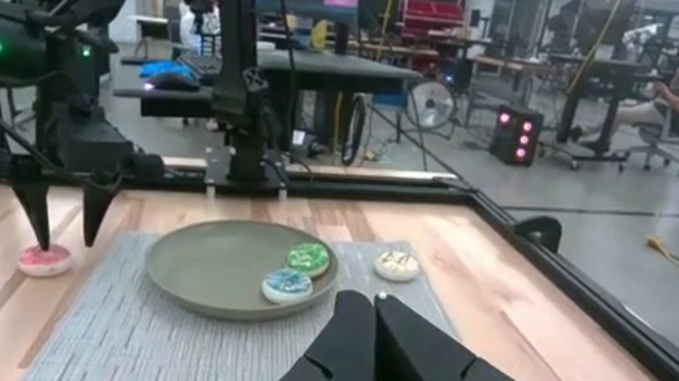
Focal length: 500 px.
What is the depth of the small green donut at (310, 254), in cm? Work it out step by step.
Physical size ≈ 4.5 cm
Opposite edges: (287, 260), (329, 260)
Size in the image = 329 − 287 = 42 px
Depth = focal length × physical size / size in the image = 500 × 4.5 / 42 = 53.6 cm
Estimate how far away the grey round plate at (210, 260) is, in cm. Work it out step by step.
Physical size ≈ 19.3 cm
Opposite edges: (148, 270), (337, 270)
Size in the image = 337 − 148 = 189 px
Depth = focal length × physical size / size in the image = 500 × 19.3 / 189 = 51.1 cm
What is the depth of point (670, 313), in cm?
245.6
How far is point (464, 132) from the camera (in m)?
4.653
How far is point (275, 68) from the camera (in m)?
1.182
